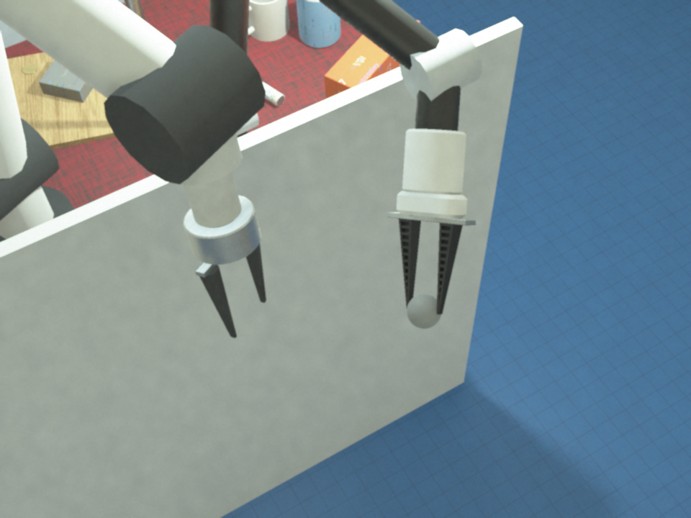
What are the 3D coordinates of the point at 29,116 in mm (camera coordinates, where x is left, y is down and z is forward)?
(529, -238, 1580)

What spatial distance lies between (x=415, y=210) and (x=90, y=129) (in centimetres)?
72.4

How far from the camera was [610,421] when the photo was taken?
2046mm

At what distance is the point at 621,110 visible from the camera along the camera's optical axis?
256.3 centimetres

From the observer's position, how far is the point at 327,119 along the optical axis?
1.191 metres

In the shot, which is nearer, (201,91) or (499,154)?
(201,91)

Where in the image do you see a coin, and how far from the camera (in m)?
(29,69), 1.641 m

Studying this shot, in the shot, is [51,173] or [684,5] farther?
[684,5]

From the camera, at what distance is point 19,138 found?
1240mm

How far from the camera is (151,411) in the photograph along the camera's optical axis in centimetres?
149.0

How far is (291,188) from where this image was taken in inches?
49.49

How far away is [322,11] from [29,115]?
522 millimetres

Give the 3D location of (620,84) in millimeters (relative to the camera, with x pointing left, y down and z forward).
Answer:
(-761, -484, 2619)

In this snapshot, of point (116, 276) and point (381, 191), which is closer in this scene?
point (116, 276)

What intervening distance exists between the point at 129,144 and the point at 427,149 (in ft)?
1.042

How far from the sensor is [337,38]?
65.85 inches

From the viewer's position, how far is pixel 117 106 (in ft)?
2.977

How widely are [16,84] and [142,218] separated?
0.628 meters
